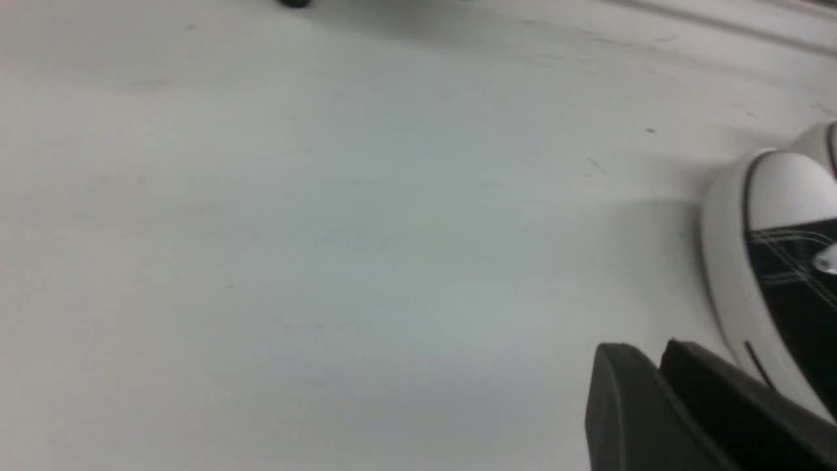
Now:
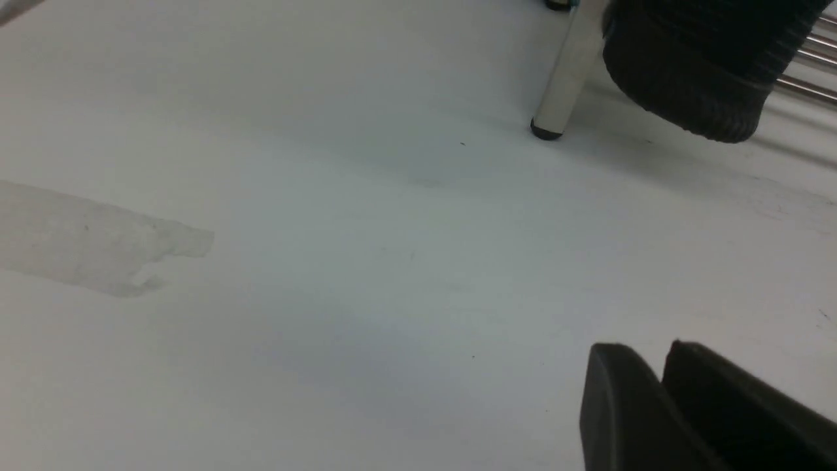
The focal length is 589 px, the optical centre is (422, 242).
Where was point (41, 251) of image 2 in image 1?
out of view
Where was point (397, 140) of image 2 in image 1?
[105, 35]
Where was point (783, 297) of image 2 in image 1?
[549, 151]
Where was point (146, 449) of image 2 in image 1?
out of view
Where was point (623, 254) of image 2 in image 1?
[389, 136]
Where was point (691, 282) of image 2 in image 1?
[460, 153]
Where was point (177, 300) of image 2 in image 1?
out of view
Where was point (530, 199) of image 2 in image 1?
[282, 87]
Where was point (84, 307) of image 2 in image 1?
out of view
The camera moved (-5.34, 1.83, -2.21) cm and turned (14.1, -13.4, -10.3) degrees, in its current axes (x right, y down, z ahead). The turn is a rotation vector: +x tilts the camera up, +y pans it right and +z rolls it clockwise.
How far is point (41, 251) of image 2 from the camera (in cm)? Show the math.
Same point in image 1: out of view, so can't triangulate
Estimated depth ≈ 24.8 cm
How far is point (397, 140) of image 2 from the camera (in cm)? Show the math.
Same point in image 1: (105, 35)
Lens distortion: small
With the camera's turn undone = (105, 35) rotated by (-14.1, 13.4, 10.3) degrees = (301, 164)
Shift in x = 301 - 397 = -96 px
Pixels from centre = 301 - 422 = -121 px
Depth = (focal length * move right - pixels from centre * move ahead) / shift = (589 * (-5.34) - (-121) * (-2.21)) / (-96) = (-3145.26 - 267.41) / (-96) = -3412.67 / (-96) = 35.5 cm
